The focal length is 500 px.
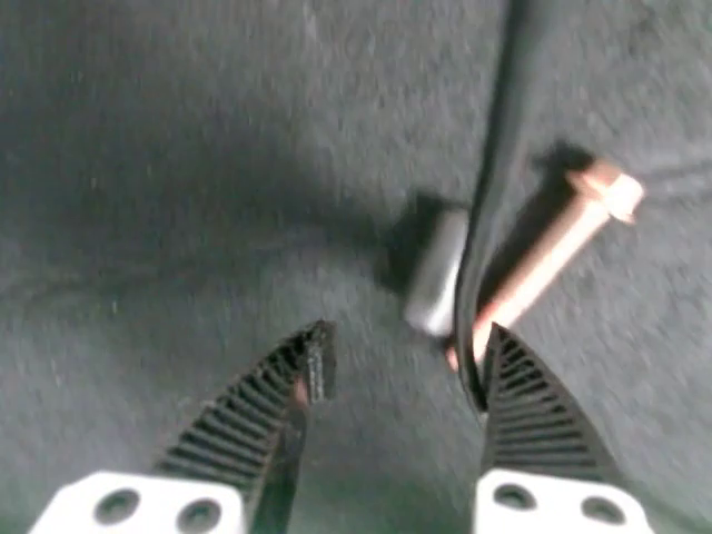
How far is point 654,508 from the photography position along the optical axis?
174 millimetres

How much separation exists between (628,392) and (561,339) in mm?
28

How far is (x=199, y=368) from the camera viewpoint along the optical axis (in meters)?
0.180

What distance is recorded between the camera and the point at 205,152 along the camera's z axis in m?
0.154

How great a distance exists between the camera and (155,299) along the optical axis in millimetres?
173

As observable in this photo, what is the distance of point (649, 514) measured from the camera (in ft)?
0.574

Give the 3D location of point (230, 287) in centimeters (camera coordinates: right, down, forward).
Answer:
(-4.7, 0.7, 16.8)

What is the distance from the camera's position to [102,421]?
194mm

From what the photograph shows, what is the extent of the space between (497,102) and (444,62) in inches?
0.72

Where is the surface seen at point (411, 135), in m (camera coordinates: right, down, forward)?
(0.012, -0.038, 0.145)

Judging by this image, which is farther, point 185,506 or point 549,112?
point 549,112

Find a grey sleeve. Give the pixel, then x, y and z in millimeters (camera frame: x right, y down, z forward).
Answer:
[436,273], at (21, 2, 156)

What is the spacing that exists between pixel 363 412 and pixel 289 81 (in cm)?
11.1

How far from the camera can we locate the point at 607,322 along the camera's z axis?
0.508ft

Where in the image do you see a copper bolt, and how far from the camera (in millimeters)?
(545, 261), 149 millimeters

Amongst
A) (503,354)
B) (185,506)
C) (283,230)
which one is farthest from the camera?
(283,230)

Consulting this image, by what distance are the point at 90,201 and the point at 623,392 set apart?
7.21 inches

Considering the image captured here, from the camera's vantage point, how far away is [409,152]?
0.146m

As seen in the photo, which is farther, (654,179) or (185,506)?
(654,179)
